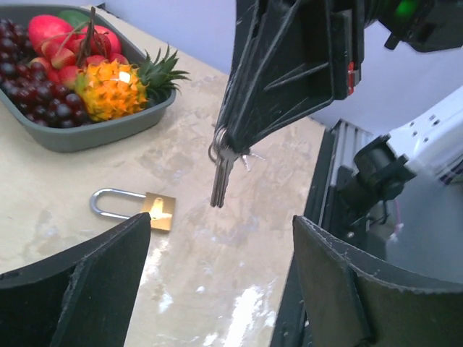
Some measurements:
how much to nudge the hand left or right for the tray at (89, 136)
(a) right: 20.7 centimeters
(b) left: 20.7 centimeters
b
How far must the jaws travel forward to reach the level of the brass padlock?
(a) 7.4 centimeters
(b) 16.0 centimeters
b
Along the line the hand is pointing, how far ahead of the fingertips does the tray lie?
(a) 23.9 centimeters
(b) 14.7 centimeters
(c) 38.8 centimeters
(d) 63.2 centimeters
a
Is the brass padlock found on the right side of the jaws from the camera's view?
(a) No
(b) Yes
a
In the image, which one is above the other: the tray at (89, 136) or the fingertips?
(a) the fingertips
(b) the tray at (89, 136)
b
